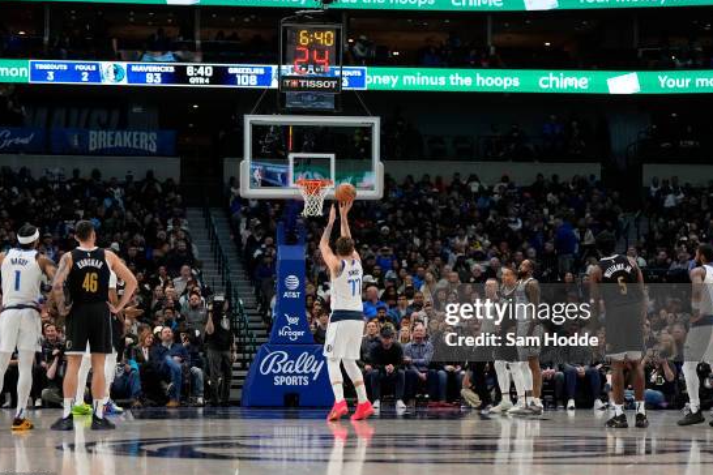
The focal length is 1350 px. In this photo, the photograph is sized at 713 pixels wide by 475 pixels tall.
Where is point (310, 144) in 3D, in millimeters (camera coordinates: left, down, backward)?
(925, -1864, -26886)

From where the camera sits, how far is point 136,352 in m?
20.7

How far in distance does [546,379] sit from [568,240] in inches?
397

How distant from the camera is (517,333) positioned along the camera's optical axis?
59.3ft

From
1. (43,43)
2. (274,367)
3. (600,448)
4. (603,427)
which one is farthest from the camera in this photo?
(43,43)

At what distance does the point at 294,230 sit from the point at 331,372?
4961mm

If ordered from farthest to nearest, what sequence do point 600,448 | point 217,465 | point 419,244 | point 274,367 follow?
1. point 419,244
2. point 274,367
3. point 600,448
4. point 217,465

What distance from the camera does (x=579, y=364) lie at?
21534 millimetres

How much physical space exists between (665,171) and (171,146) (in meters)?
14.2

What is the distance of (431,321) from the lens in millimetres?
22347

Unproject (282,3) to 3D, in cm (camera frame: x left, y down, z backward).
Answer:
(208, -660, -3792)

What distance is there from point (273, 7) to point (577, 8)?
28.6 feet

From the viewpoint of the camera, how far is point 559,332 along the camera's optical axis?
22.2 metres

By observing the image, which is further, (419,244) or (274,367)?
(419,244)

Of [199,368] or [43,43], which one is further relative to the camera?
[43,43]

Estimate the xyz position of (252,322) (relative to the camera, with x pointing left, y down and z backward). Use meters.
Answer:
(2.16, 1.78, -27.99)

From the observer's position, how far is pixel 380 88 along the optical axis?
37644mm

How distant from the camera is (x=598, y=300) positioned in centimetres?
1630

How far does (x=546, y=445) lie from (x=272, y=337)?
7612 mm

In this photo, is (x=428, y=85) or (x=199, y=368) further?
(x=428, y=85)

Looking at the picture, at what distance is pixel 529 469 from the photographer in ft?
34.6

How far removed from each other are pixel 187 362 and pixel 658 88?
21502 mm

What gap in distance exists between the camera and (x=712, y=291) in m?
16.0
